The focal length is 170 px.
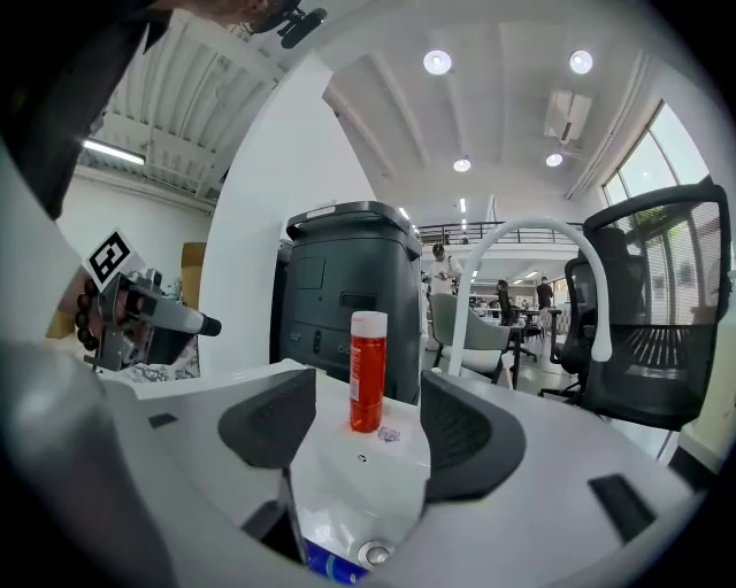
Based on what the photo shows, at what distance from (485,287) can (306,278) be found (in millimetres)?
5828

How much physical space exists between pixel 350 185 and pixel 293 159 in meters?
1.862

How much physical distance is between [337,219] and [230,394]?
1.962 ft

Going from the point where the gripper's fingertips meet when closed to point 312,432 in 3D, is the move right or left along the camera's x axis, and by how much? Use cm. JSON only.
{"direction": "left", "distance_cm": 10.4}

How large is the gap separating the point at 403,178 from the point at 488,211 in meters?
2.986

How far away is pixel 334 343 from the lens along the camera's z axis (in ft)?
1.821

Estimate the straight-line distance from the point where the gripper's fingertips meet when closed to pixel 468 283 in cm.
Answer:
18.0

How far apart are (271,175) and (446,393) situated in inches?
33.47

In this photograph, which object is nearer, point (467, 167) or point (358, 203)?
point (358, 203)

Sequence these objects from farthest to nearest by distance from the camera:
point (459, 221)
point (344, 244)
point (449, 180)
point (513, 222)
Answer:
1. point (459, 221)
2. point (449, 180)
3. point (344, 244)
4. point (513, 222)

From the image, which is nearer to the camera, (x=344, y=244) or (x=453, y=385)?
(x=453, y=385)

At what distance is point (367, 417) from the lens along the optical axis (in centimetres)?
25.3

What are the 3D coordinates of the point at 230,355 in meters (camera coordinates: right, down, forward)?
(-0.490, 0.235, 0.500)

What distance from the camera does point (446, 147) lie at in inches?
148.66

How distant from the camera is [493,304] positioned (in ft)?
14.394

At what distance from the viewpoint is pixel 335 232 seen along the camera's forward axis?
0.607 metres

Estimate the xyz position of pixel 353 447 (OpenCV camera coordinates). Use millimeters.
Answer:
(-26, 268, 235)

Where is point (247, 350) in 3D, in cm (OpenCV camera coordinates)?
(-45.1, 23.0, 55.3)

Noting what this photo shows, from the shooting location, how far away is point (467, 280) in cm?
20.8

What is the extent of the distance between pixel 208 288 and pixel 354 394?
1.864ft

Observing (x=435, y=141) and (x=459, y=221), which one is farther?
(x=459, y=221)

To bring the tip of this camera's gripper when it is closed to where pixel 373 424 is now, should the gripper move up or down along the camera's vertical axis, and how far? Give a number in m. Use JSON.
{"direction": "down", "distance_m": 0.180}

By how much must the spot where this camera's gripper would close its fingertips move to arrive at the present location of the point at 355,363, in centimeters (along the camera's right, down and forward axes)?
(-1.3, 6.2, 14.9)

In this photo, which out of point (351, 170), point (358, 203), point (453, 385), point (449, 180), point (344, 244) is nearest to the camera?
point (453, 385)

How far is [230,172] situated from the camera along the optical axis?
0.541 metres

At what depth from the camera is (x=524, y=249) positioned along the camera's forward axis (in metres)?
4.068

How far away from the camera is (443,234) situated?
16.862ft
